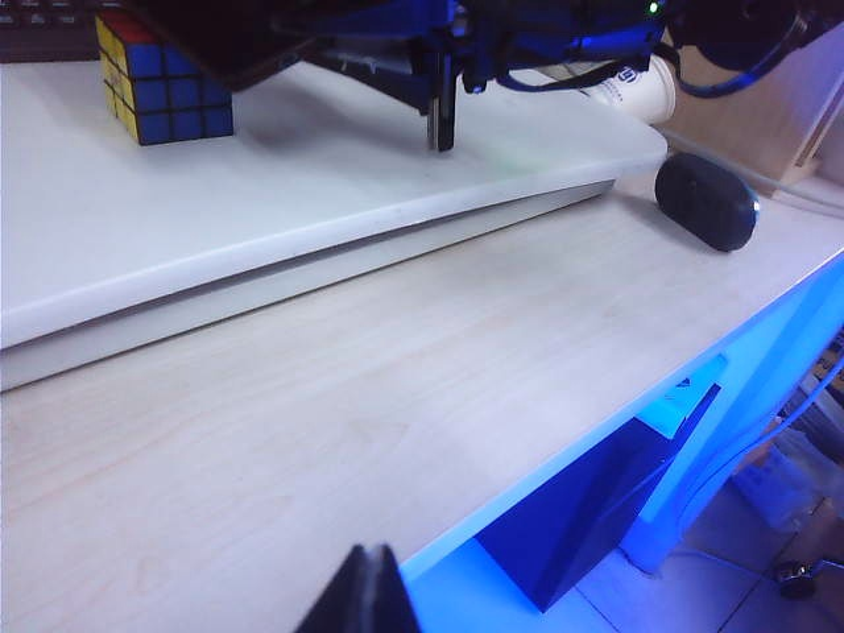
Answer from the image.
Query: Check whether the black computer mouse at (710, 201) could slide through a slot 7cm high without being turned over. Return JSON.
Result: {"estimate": true}
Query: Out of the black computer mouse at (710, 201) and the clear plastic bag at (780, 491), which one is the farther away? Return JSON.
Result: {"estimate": "clear plastic bag"}
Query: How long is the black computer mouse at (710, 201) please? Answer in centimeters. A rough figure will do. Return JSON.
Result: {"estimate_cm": 9}
